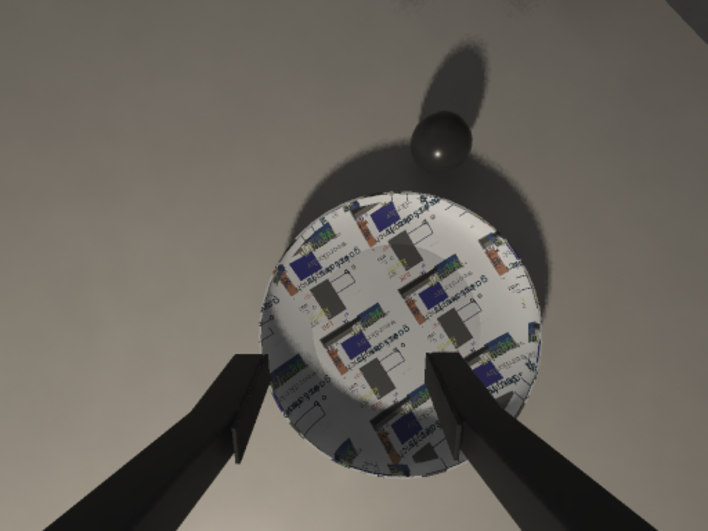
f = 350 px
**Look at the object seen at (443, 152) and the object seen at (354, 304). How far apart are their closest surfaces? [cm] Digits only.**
1.6

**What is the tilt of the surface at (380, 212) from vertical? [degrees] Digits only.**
59

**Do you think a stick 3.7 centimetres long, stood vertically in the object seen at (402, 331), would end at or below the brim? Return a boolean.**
false

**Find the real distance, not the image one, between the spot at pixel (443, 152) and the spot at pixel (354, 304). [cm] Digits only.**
10.8

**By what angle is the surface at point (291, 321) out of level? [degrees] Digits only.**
22

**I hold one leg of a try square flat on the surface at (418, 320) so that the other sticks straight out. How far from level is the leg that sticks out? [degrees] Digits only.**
90

